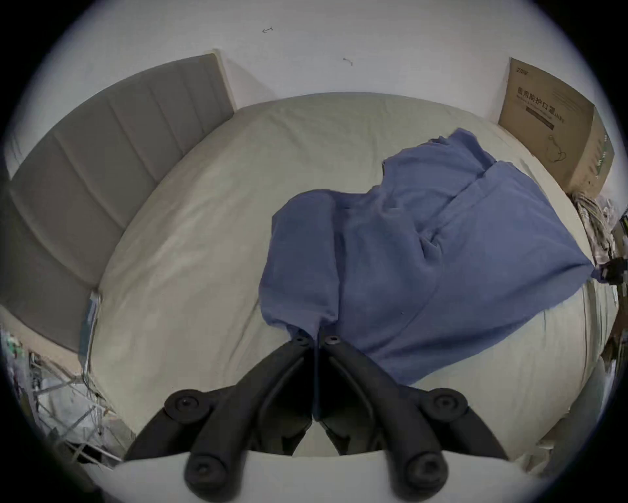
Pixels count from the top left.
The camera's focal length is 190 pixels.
> Measure the straight-line distance from point [226, 107] to point [170, 229]. Give it in cm.
about 75.9 centimetres
> Measure the straight-line distance from point [189, 275] to point [164, 262]. Give it in cm.
about 6.7 centimetres
> Measure the straight-line distance from point [443, 316] to point [162, 318]. Give it in cm.
about 30.2 centimetres
> From this vantage point, how far off is point [162, 318]? Give it in cm.
about 16.4 centimetres
> Estimate depth: point [164, 262]. Give it in cm.
about 21.2 centimetres
> Give me the range from the camera to point [443, 316]. Give it in cm.
about 13.6 centimetres
